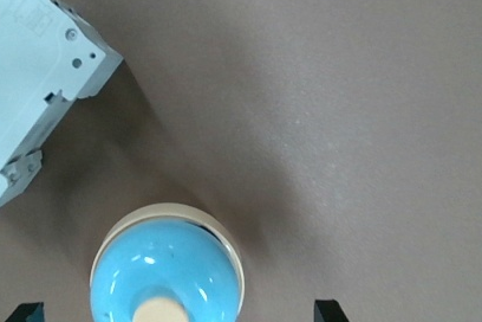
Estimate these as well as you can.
(1) At which pixel can you see the blue bell, and how far away, in inches?
Solution: (165, 301), 6 in
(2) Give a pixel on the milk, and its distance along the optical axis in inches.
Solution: The camera can't see the milk from here.
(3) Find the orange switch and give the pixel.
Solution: I don't see any orange switch in this image.
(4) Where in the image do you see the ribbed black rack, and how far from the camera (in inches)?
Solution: I don't see a ribbed black rack.
